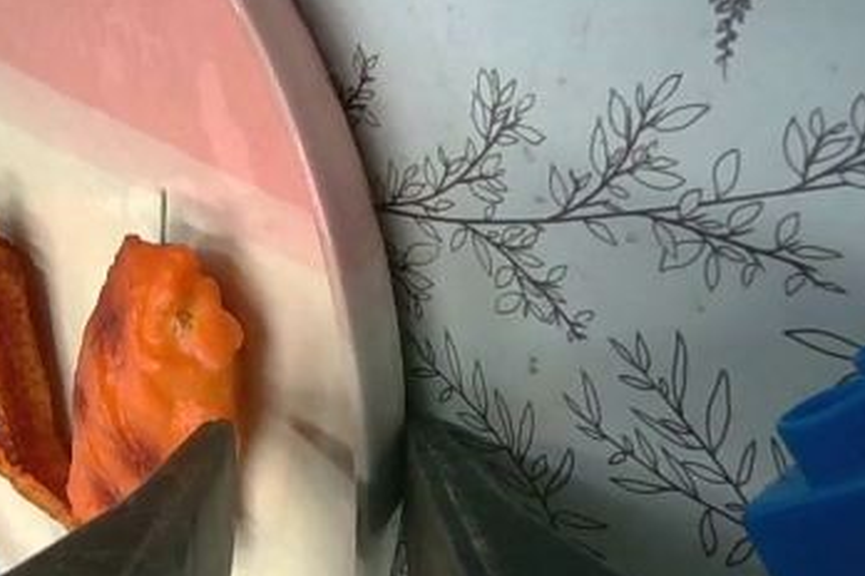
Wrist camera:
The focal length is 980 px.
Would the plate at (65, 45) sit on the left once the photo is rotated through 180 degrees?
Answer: no
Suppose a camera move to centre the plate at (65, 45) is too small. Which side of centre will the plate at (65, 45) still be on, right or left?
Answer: left
